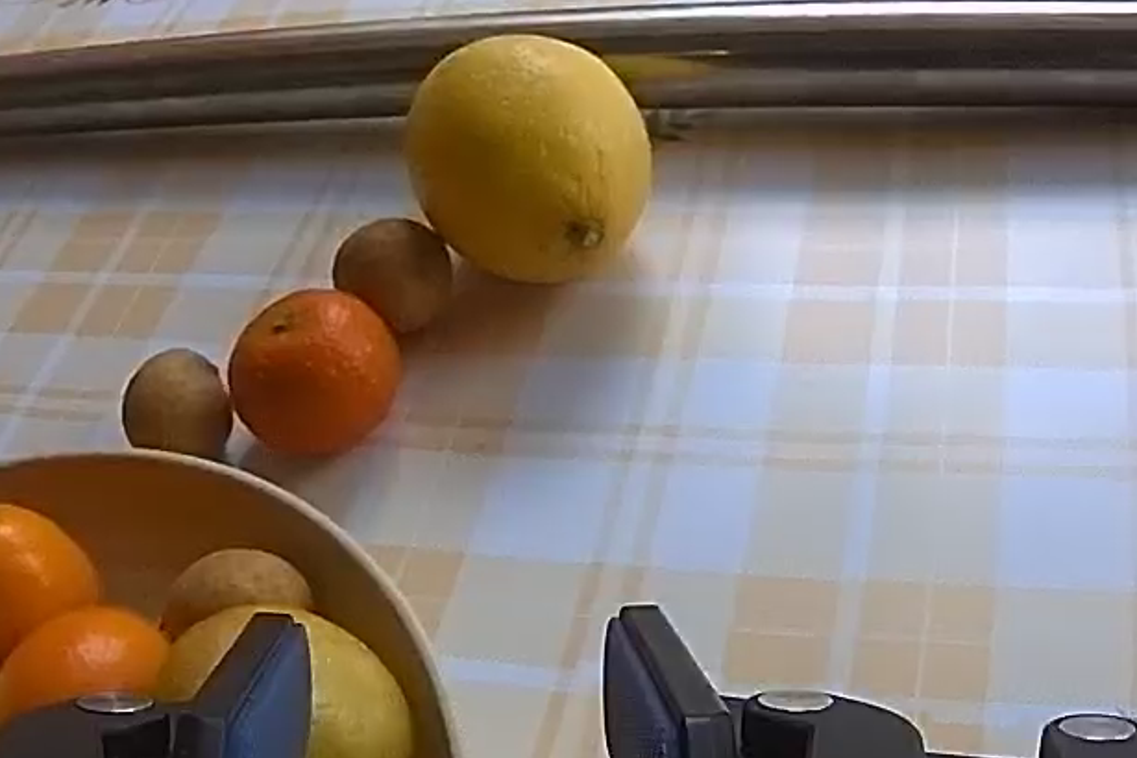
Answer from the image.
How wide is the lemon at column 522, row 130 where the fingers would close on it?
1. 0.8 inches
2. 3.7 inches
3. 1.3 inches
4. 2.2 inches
4
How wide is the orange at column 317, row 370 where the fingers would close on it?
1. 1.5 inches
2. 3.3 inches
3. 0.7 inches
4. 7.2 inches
1
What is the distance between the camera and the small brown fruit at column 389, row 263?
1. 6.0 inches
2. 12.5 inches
2
